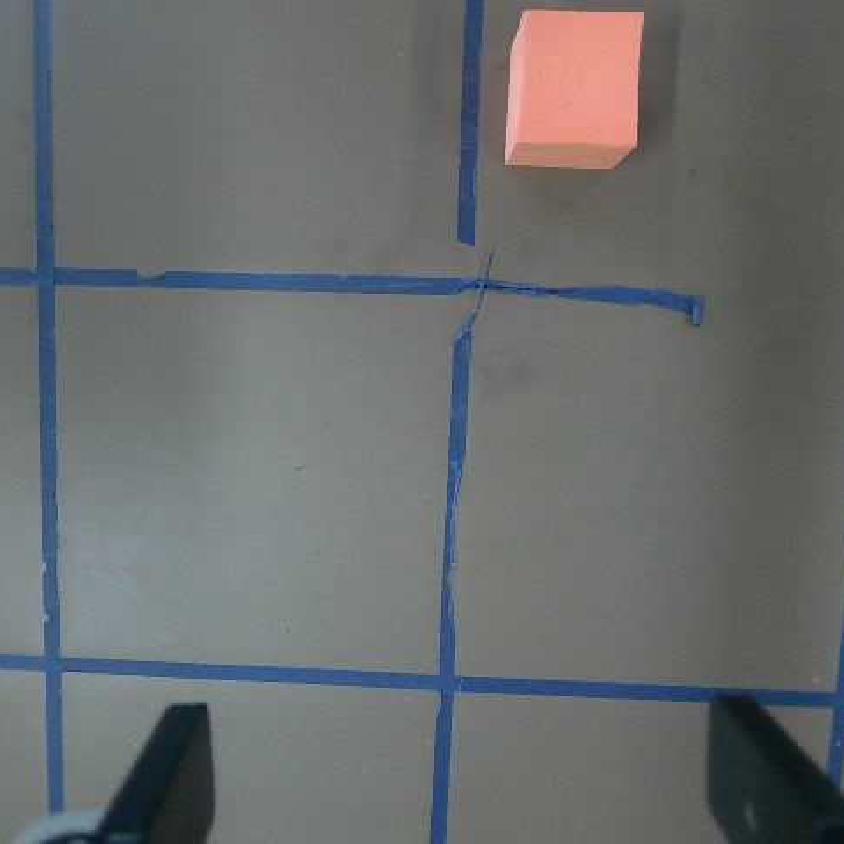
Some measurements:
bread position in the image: no bread visible
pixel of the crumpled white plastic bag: crumpled white plastic bag not found
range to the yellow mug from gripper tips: not found
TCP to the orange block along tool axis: 10 in
